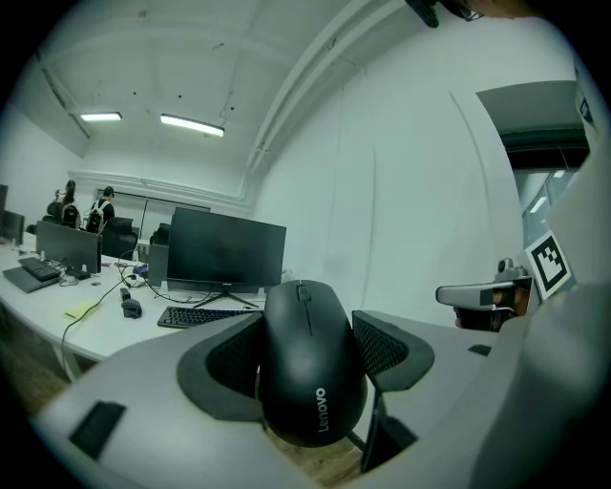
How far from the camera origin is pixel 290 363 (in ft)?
0.231

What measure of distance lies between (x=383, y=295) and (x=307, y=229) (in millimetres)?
723

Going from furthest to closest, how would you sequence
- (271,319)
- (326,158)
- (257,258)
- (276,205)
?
(276,205) > (326,158) > (257,258) > (271,319)

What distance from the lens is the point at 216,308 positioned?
57.6 centimetres

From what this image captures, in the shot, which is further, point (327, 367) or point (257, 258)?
point (257, 258)

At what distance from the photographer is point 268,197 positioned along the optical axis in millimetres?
2209

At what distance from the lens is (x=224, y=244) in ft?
2.088

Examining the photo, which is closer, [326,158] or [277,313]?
[277,313]

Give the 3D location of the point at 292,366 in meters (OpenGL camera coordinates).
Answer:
(-0.008, -0.071, -0.069)

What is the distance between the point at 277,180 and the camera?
1979 mm

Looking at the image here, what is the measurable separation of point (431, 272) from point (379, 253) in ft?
0.728

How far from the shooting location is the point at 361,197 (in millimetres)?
695

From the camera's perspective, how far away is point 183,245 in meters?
0.526

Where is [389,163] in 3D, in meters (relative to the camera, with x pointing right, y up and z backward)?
(0.389, 0.374, -0.563)

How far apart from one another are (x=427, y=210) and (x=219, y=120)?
2.983m

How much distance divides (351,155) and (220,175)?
2.776m

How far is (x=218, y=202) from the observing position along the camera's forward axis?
2.585 m
